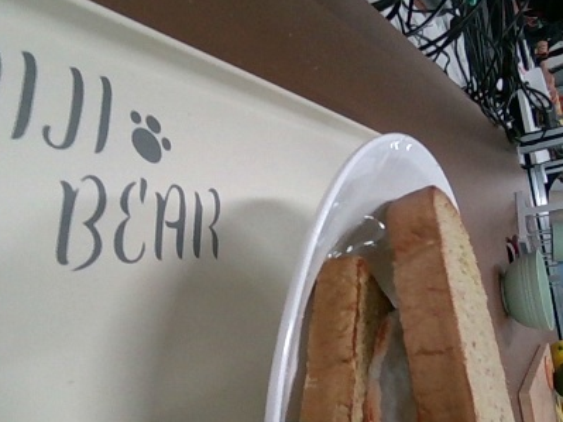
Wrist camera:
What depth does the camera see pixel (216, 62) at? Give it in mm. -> 243 millimetres.
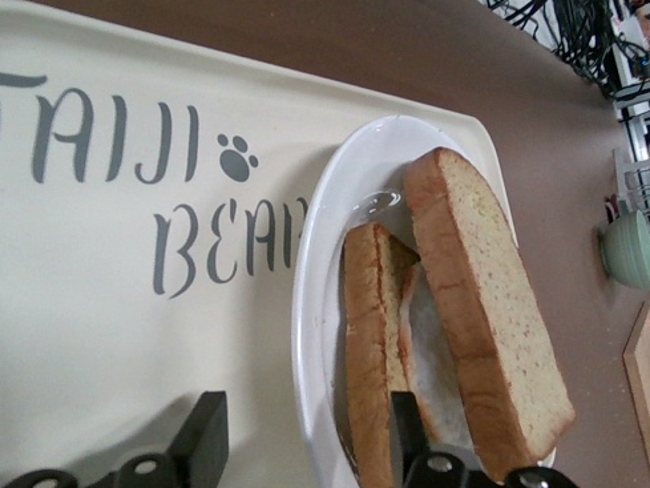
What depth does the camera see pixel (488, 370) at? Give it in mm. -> 193 millimetres.
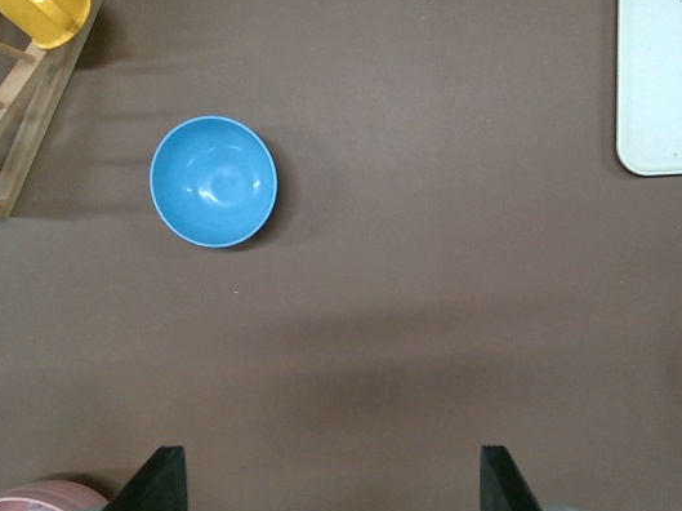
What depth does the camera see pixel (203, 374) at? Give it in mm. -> 604 millimetres.
